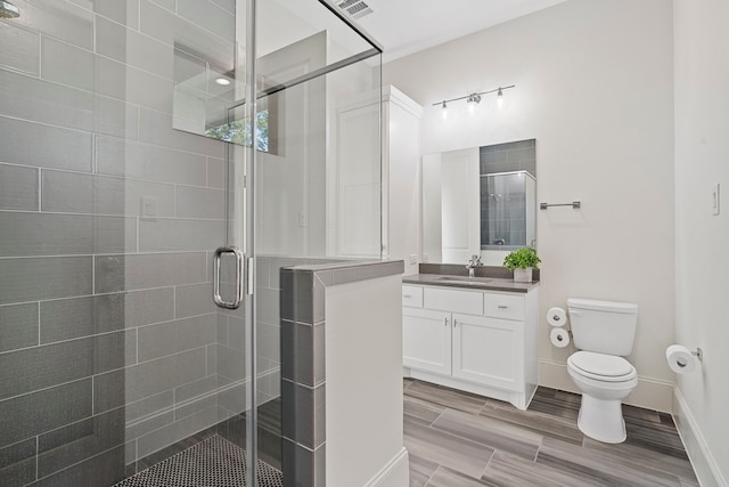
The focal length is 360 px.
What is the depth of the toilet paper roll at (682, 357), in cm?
174.1
